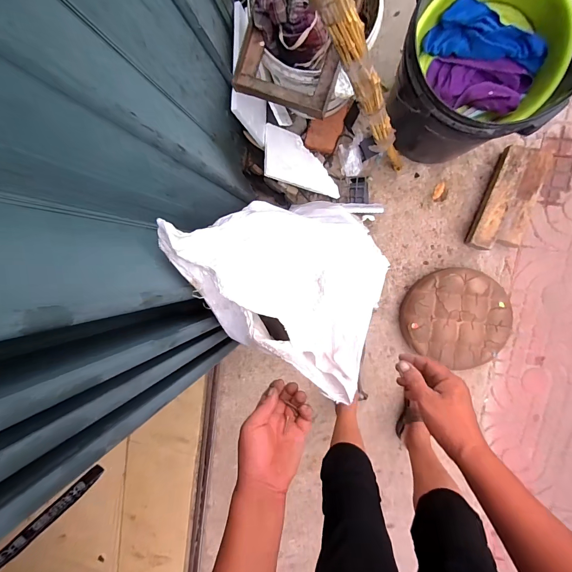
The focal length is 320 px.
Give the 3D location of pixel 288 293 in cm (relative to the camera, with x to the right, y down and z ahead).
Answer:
(0.4, 1.3, 56.9)

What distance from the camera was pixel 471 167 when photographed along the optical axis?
3.401ft

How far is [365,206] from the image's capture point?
41.39 inches

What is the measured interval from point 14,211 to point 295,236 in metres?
0.403

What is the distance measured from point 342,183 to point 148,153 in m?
0.734

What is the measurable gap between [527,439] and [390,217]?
92.0cm

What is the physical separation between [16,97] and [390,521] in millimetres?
1471

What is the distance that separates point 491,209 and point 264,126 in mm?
735

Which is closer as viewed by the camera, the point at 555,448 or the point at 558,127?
the point at 558,127

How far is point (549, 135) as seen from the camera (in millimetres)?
1041

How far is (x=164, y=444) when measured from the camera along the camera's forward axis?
50.00 inches

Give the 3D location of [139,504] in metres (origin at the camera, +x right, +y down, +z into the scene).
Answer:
(-0.581, 0.870, 1.291)

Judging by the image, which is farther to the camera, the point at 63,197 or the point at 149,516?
the point at 149,516

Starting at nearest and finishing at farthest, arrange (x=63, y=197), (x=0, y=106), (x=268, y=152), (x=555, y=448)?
(x=0, y=106)
(x=63, y=197)
(x=268, y=152)
(x=555, y=448)

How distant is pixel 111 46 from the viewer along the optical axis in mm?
470

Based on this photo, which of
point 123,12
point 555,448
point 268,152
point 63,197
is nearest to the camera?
point 63,197

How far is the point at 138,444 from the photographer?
4.128 feet

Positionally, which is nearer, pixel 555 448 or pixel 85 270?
pixel 85 270

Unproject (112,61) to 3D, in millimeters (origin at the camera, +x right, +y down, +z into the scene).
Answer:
(-242, -313, 452)

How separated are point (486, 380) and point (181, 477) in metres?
1.200

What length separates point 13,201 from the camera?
0.369 m

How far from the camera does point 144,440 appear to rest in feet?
4.134

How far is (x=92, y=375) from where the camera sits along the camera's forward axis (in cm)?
34.7
